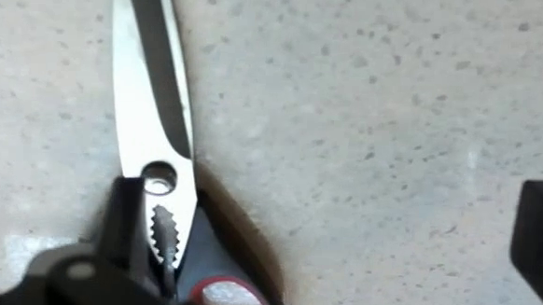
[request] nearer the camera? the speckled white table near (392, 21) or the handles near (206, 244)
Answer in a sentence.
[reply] The speckled white table is closer.
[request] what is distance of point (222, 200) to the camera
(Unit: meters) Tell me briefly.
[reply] About 0.243 m.
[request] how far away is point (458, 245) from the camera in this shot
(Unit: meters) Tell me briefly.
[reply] About 0.270 m.
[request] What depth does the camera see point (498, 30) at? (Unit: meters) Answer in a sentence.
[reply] It's about 0.200 m away.
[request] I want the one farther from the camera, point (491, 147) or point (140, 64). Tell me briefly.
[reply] point (491, 147)
